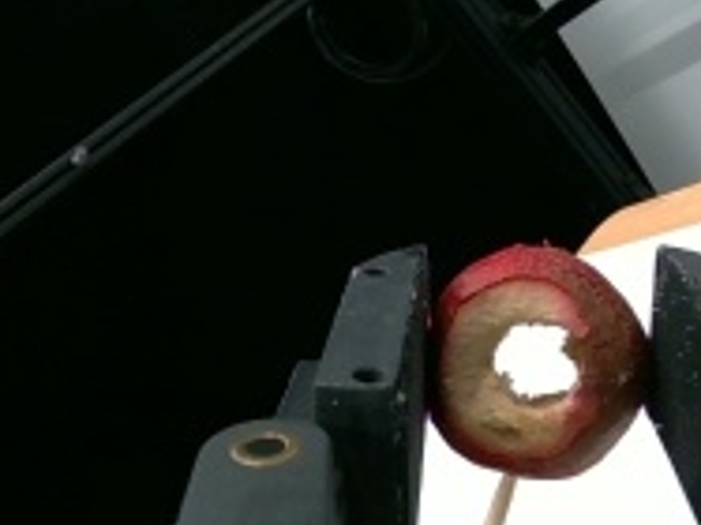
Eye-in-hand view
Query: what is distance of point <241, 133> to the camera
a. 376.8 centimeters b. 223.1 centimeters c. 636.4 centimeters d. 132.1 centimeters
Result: d. 132.1 centimeters
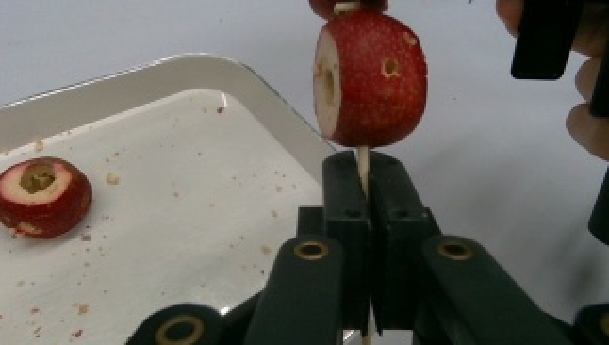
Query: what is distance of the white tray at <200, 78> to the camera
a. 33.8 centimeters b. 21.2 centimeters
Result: b. 21.2 centimeters
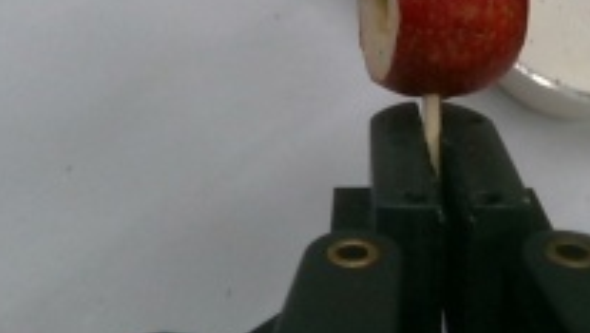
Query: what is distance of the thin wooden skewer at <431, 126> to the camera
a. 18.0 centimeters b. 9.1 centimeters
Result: b. 9.1 centimeters
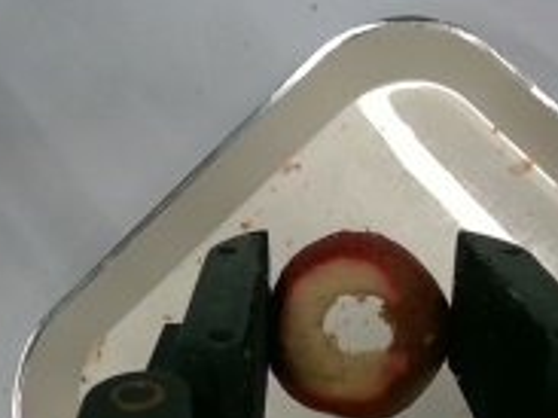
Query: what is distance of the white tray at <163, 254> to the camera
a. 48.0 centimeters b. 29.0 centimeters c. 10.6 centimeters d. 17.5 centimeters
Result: d. 17.5 centimeters
